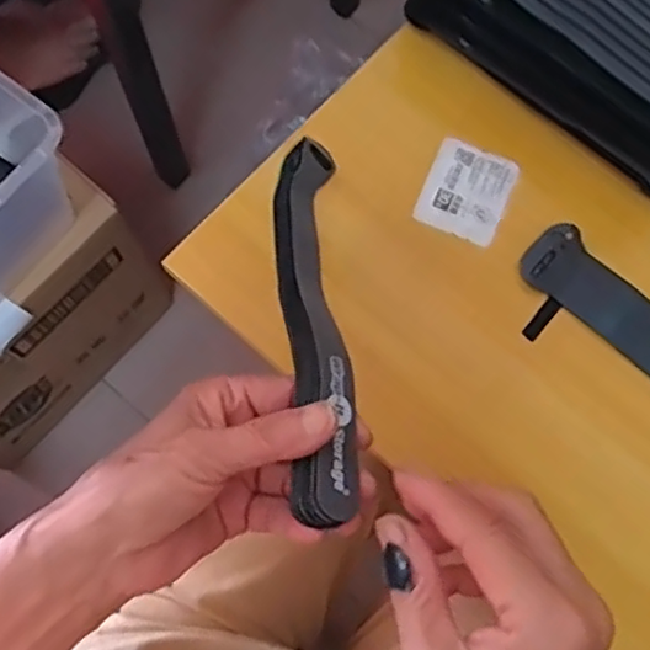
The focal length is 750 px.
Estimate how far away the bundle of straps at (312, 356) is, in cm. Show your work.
Edges: (305, 138), (327, 529)
Physical size ~ 17.2 cm
Apparent size = sqrt((327 - 305)**2 + (529 - 138)**2) = 392 px
Distance from the camera = focal length * physical size / apparent size = 750 * 17.2 / 392 = 32.9 cm
